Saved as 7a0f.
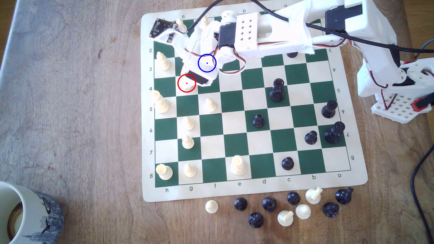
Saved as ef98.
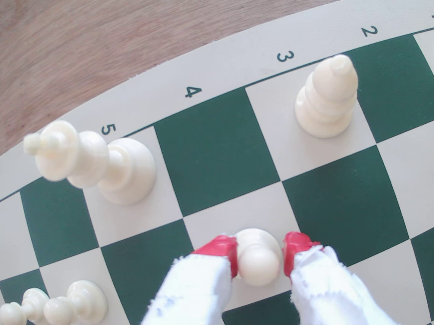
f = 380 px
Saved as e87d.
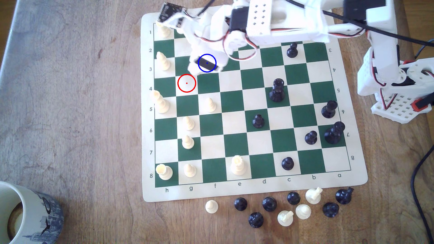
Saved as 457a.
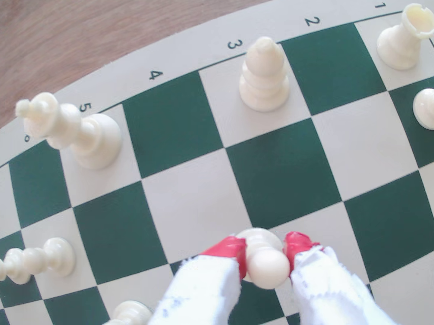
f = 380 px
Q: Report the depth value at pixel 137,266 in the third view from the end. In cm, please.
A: 13.3 centimeters
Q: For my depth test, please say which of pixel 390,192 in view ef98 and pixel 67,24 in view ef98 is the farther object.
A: pixel 67,24 in view ef98
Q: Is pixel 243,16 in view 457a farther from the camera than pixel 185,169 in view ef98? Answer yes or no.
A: yes
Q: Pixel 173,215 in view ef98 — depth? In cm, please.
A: 13.3 centimeters
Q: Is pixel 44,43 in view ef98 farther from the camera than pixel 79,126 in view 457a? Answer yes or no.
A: yes
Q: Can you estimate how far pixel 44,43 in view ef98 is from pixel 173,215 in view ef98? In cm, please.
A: 11.2 centimeters
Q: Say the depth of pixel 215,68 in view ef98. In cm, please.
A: 13.8 centimeters
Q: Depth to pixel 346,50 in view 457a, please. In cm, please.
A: 15.1 centimeters
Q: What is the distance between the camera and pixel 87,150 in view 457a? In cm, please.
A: 14.4 centimeters
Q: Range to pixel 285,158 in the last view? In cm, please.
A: 14.7 centimeters
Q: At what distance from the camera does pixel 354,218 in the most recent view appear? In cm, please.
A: 14.0 centimeters
